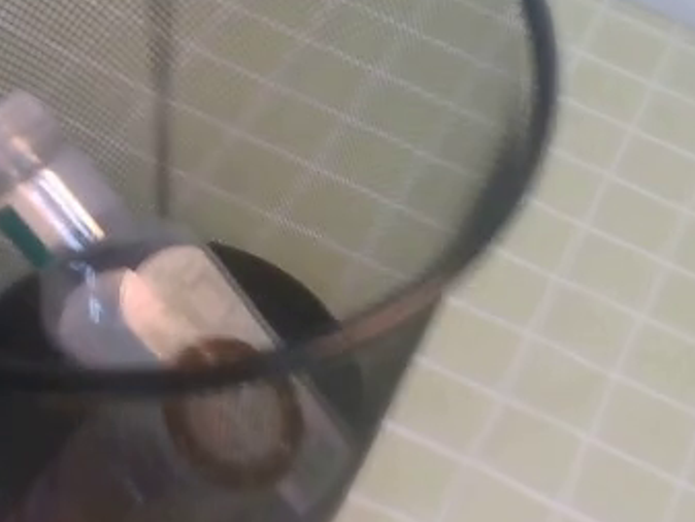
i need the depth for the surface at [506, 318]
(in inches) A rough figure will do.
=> about 26 inches
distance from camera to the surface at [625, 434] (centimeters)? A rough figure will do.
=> about 61 centimeters
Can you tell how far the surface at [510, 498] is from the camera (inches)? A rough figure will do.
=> about 23 inches
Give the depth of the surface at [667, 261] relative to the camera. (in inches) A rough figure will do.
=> about 27 inches
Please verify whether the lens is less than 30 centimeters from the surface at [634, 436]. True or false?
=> false
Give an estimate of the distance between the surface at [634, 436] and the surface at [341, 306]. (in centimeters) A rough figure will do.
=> about 16 centimeters
